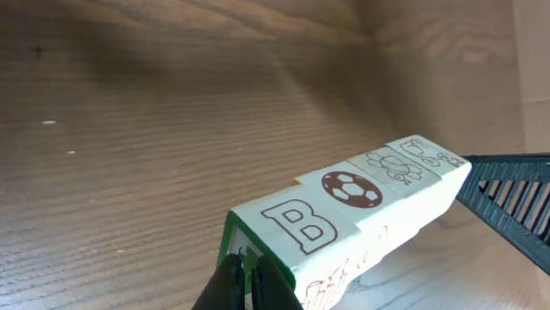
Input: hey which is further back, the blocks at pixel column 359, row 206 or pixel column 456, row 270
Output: Pixel column 456, row 270
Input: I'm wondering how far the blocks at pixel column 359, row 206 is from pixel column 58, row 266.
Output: 14.8 cm
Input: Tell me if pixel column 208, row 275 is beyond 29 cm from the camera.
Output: No
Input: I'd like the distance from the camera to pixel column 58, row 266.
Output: 17.1 cm
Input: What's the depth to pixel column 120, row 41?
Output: 19.4 cm
